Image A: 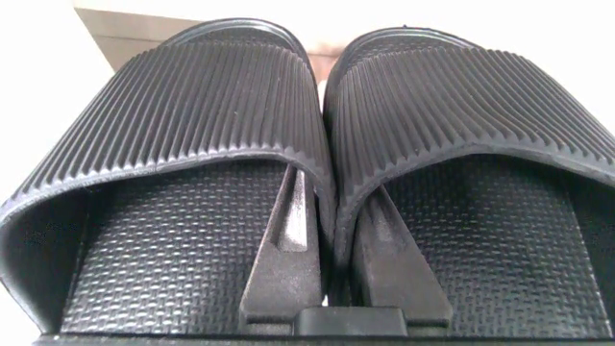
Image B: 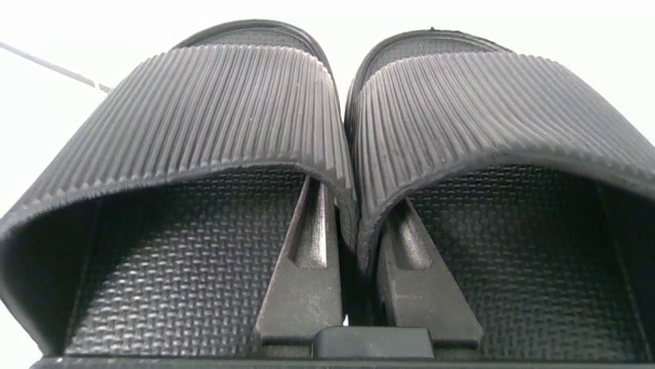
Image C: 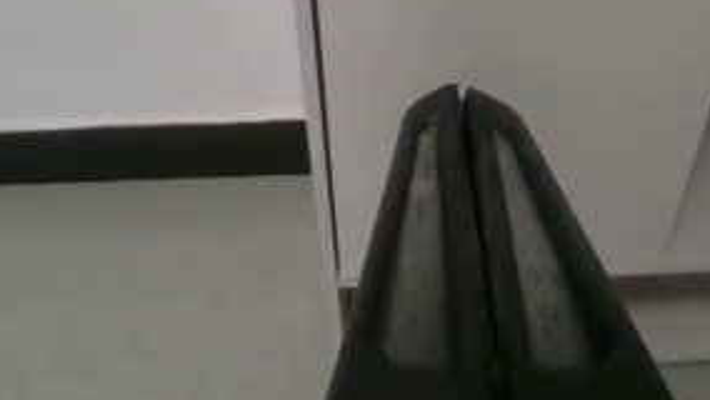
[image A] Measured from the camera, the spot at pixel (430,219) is 145 millimeters away.
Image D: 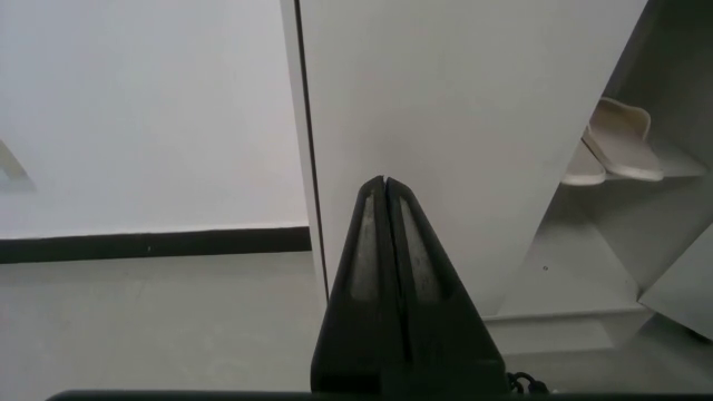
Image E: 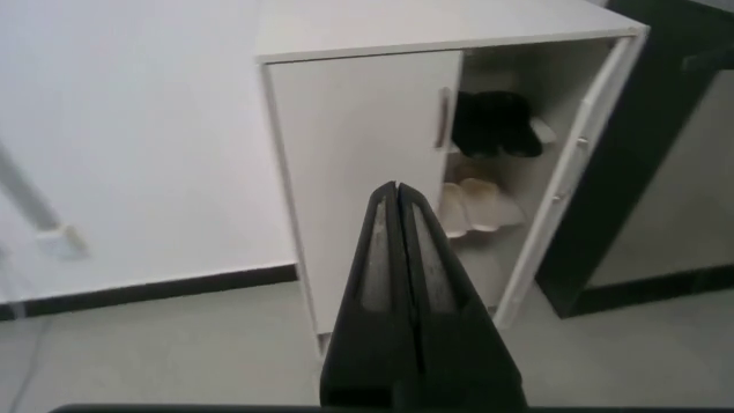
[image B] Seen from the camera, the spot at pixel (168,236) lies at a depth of 130 millimeters.
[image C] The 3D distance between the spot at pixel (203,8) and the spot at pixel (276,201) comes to 215 millimeters.
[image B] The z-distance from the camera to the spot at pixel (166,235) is 130 millimeters.
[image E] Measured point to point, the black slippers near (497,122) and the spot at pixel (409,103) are 274 millimeters apart.
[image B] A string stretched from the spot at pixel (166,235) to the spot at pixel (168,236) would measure 1 millimeter.
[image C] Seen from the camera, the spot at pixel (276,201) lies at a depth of 866 millimeters.
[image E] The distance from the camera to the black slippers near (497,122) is 711 millimeters.
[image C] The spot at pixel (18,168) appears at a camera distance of 876 millimeters.
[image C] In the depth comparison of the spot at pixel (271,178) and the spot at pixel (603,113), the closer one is the spot at pixel (603,113).
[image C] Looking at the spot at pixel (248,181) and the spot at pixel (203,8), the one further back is the spot at pixel (248,181).
